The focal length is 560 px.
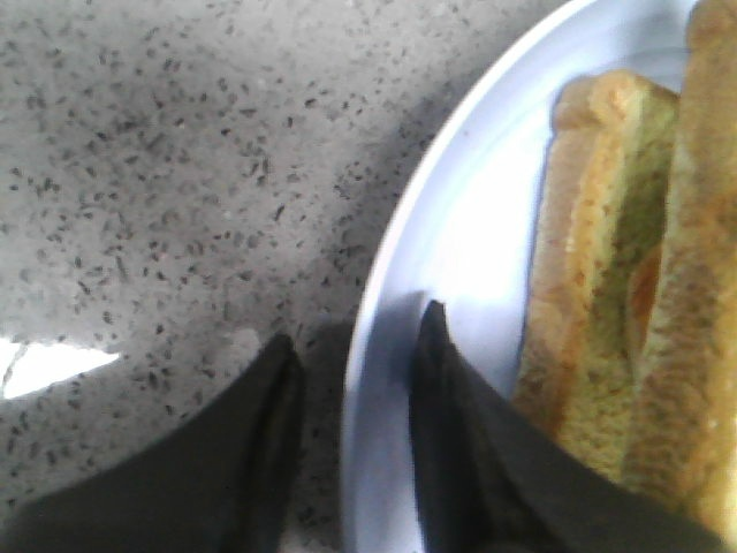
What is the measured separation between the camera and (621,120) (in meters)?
0.129

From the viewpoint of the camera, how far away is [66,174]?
11.8 centimetres

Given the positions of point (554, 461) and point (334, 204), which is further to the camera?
point (334, 204)

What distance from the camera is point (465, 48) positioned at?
148 millimetres

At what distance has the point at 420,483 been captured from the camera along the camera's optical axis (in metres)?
0.112

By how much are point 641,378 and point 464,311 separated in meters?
0.043

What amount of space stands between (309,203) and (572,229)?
6.1 centimetres

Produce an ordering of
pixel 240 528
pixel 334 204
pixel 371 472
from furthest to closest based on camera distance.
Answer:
pixel 334 204, pixel 371 472, pixel 240 528

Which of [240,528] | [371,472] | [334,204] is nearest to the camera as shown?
[240,528]

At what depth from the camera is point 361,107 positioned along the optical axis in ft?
0.454

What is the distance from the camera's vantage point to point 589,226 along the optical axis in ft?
0.421

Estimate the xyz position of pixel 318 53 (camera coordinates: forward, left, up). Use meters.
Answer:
(0.136, 0.012, 0.047)

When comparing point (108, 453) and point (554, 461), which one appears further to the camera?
point (108, 453)

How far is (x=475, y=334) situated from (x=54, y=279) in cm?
9.4

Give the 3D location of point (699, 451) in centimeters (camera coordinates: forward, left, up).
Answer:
(9.0, -5.2, -3.1)

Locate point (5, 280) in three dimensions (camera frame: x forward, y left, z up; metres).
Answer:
(0.114, 0.073, -0.006)

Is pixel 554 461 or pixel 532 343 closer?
pixel 554 461

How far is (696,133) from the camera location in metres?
0.111

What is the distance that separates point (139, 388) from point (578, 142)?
11.3 cm

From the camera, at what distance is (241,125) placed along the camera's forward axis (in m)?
0.130

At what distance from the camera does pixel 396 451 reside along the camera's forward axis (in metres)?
0.125

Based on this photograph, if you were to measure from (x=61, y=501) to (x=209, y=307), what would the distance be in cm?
6.6

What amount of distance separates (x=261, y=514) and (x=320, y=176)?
7.6 cm
